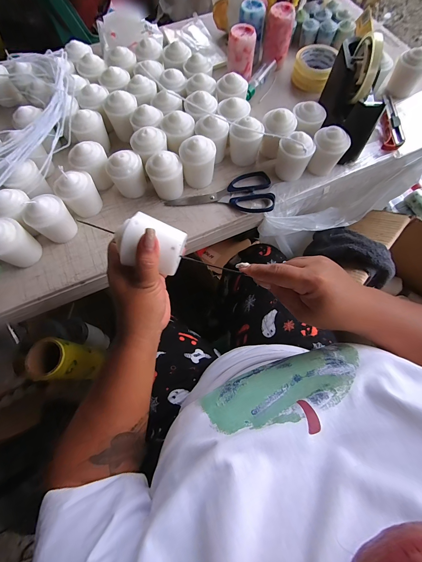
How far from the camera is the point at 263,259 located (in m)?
0.559

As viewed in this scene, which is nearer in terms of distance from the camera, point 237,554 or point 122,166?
point 237,554

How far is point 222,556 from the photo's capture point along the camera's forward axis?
0.485 feet

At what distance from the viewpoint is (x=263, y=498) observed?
17.1 cm

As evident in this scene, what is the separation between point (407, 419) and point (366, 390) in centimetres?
3.2

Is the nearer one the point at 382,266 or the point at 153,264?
the point at 153,264

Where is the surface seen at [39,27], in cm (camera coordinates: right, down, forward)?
(-91.0, -134.4, 134.7)

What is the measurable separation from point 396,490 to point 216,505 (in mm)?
114

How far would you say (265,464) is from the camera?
0.610 ft

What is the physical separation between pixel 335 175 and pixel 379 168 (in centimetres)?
10.7

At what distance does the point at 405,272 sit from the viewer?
661mm

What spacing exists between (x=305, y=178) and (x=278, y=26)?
319mm

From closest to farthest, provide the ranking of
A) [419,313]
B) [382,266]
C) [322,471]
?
1. [322,471]
2. [419,313]
3. [382,266]

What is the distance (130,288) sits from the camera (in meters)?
0.250

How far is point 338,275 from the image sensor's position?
0.248m

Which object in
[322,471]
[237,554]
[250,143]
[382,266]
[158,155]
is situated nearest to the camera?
[237,554]

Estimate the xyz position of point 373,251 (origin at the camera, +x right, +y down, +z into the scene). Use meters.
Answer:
(0.323, -0.058, 0.503)

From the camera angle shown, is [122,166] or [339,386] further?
[122,166]

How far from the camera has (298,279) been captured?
0.241 metres

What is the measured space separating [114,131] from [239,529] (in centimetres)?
59.4

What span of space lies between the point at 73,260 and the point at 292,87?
587 millimetres

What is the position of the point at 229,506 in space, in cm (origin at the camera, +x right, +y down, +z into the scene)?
(1.2, 14.8, 16.6)

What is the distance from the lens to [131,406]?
10.83 inches
